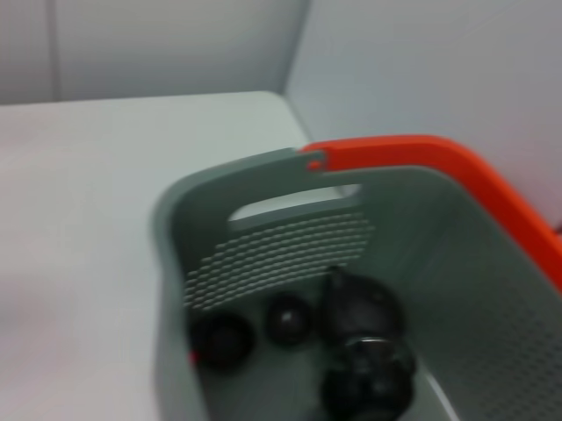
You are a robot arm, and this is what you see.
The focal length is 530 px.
> What is the distance between the camera and the surface at column 395, row 269? Use metres.
0.505
> Estimate how far from the lens the surface at column 54, row 302 is. Use metres.
0.452
> Does the surface at column 414, row 297 or the surface at column 273, row 217 sit farther from the camera?
surface at column 414, row 297
> Estimate the camera's range to the surface at column 22, row 302. Use metres.
0.446
> What is the direct line distance between the surface at column 486, row 148 and the surface at column 395, row 269? Use metres.
0.136
> Is the surface at column 486, row 148 at less than 0.86 metres from the camera?
Yes.
